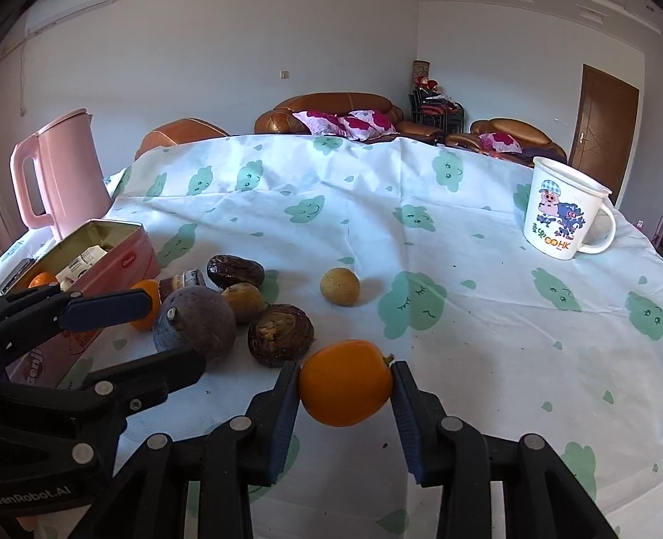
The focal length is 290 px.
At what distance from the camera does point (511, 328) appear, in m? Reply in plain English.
0.171 m.

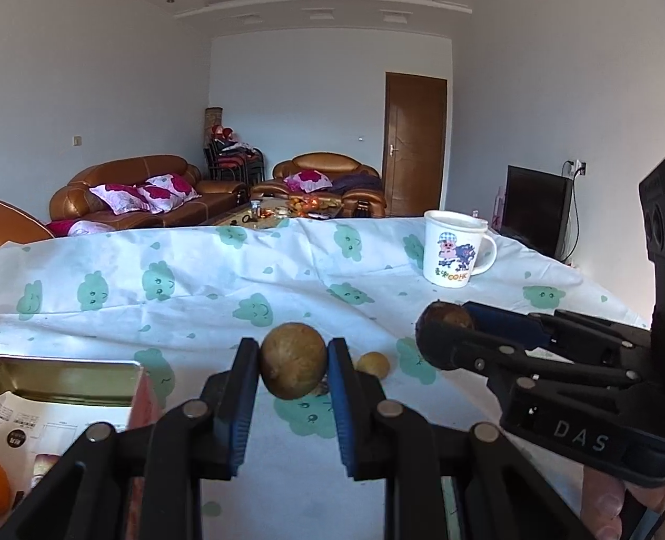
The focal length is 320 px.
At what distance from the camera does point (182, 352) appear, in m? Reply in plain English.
0.262 m.

